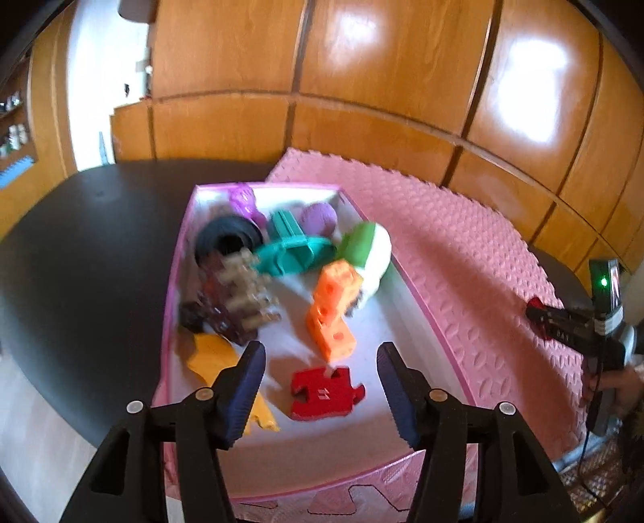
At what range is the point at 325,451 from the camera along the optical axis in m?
0.127

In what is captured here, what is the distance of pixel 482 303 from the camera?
0.260 metres

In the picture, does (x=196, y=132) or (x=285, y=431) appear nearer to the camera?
(x=285, y=431)

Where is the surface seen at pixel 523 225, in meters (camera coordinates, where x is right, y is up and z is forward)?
(0.612, 0.165, 0.546)

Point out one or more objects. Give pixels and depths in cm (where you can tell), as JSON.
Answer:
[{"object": "foam mat", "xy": [463, 258], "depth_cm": 32.1}, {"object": "black ring", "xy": [226, 237]}, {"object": "pink-rimmed box", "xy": [414, 295], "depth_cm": 19.9}, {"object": "brown toy", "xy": [238, 298], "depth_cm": 13.9}, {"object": "black round table", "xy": [93, 241]}]

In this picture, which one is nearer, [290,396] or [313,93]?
[290,396]

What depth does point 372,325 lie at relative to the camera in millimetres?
203

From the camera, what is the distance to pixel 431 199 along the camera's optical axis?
446 millimetres

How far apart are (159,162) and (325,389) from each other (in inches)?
25.51

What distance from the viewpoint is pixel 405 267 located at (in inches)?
10.77

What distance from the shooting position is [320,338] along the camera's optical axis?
170mm

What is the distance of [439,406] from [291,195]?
287 millimetres

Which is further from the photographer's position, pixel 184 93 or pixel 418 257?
pixel 184 93

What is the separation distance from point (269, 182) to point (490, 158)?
520mm

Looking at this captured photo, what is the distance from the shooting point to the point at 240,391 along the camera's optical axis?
0.261 feet

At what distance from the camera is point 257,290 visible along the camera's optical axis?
0.153 m

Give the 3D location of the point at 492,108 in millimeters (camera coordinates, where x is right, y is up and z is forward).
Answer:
(390, 391, 354)

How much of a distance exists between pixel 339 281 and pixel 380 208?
0.254 m
